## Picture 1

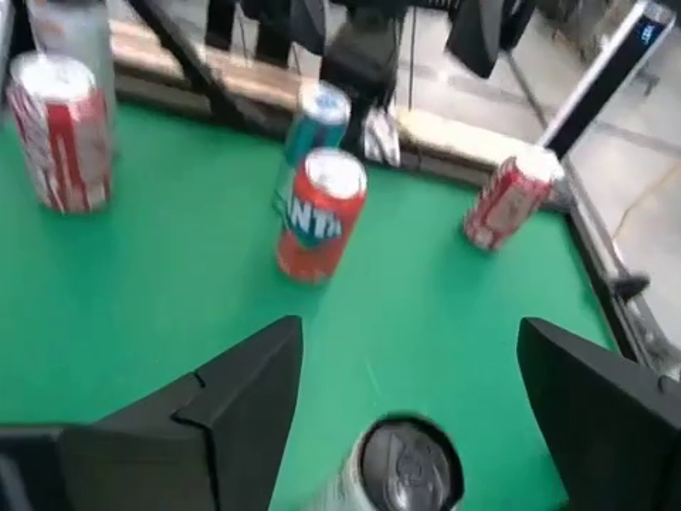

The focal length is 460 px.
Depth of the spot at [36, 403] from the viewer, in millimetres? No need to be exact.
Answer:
330 millimeters
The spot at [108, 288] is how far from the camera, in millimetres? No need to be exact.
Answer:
404 millimeters
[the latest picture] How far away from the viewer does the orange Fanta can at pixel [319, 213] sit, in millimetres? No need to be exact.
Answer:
392 millimeters
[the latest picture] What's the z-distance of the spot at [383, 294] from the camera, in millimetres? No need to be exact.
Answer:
487 millimeters
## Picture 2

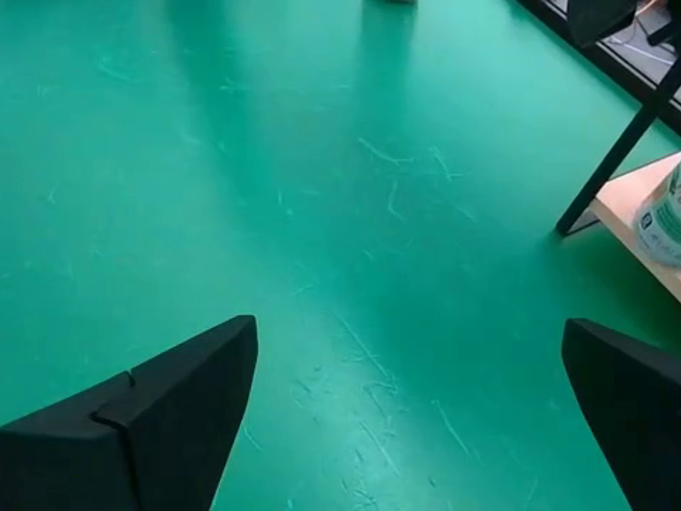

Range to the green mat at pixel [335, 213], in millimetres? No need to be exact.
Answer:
331 millimeters
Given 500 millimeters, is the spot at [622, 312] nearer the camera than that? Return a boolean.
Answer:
true
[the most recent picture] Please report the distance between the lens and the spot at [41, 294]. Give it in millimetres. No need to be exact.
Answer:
267 millimeters
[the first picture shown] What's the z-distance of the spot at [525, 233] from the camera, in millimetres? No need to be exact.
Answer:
630 millimeters
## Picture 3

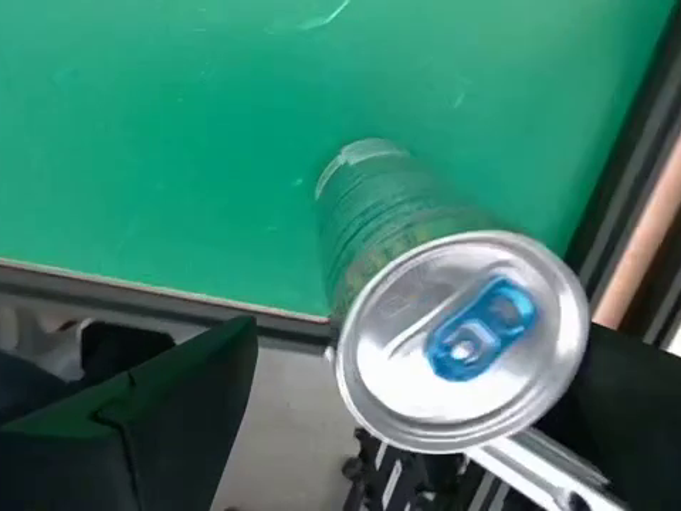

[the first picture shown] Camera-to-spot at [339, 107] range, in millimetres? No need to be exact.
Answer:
449 millimeters
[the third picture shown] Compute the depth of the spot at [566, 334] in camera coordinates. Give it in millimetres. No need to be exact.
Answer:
86 millimeters
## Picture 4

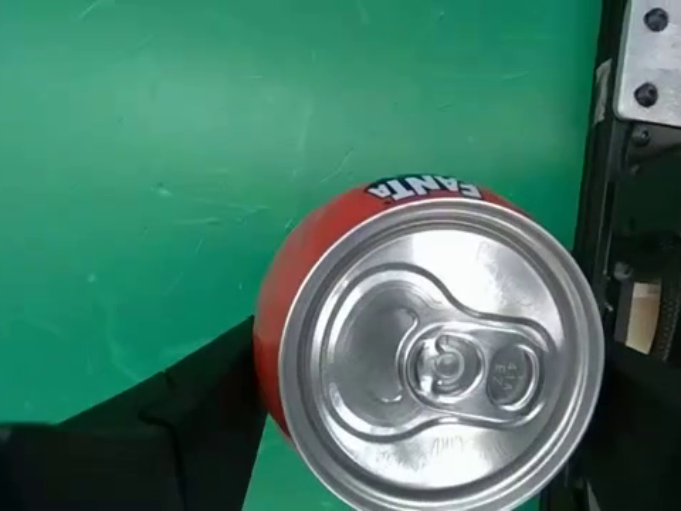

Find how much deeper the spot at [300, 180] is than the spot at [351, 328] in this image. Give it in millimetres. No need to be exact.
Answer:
108 millimeters
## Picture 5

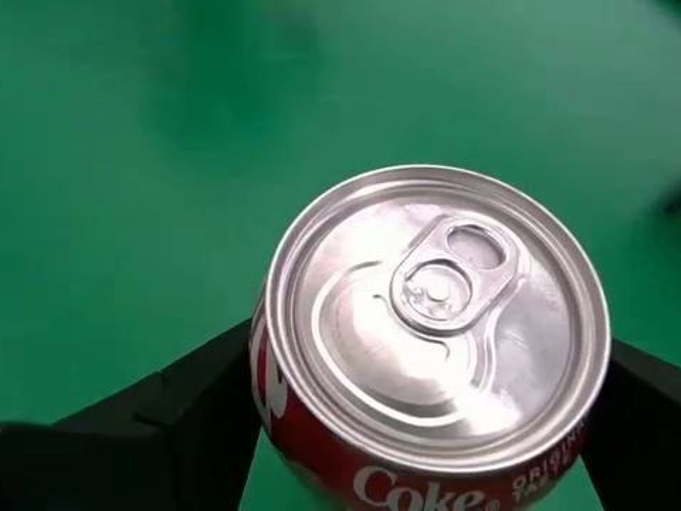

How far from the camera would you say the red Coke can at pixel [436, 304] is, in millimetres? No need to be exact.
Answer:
78 millimeters
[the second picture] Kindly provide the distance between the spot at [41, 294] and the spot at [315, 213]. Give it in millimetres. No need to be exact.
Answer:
170 millimeters
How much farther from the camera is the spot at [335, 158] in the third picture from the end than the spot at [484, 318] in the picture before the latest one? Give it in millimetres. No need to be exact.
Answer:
113 millimeters
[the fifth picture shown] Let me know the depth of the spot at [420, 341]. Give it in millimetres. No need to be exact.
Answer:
75 millimeters
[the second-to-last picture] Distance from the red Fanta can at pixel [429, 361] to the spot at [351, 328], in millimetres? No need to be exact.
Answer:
14 millimeters
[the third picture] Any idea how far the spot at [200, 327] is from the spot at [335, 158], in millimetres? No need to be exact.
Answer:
94 millimeters
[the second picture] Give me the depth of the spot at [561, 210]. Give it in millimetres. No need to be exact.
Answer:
366 millimeters
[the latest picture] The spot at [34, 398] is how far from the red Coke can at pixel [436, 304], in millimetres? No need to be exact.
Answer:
209 millimeters
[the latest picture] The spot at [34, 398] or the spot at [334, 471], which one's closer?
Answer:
the spot at [334, 471]
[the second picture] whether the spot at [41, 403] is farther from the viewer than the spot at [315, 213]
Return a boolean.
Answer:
false
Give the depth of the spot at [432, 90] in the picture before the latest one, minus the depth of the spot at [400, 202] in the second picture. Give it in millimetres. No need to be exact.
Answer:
-164 millimeters
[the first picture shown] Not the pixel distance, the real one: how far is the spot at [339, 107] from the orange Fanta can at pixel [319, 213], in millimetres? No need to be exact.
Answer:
124 millimeters
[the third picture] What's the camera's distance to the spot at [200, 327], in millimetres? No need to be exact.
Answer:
206 millimeters
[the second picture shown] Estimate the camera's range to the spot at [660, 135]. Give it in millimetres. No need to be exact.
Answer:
446 millimeters
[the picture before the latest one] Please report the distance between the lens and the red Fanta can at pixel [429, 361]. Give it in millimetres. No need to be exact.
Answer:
75 millimeters
